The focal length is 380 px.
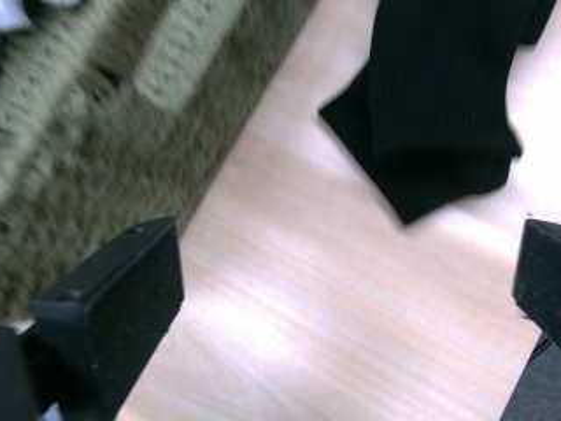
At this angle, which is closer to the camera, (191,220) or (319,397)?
(319,397)

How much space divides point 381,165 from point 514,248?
83mm

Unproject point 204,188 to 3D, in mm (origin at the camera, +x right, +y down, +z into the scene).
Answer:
(-42, -12, 219)

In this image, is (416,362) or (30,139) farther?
(416,362)

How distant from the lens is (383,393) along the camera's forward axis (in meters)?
0.20

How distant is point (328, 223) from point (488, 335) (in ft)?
0.33

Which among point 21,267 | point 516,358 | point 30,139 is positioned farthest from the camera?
point 516,358

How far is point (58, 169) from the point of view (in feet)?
0.40

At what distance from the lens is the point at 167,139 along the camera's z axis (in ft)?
0.53

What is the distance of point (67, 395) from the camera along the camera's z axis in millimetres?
65

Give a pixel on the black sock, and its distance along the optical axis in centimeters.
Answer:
(444, 97), 20.2 centimeters

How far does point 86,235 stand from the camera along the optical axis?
0.489ft

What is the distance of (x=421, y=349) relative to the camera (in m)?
0.19

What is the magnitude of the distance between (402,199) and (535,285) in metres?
0.12

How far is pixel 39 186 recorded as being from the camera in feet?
0.39

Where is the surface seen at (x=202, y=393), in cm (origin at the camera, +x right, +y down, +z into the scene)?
(-4.2, 10.1, 21.3)

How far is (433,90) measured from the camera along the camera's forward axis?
20.3 centimetres

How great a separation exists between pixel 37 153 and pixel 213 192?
117 mm
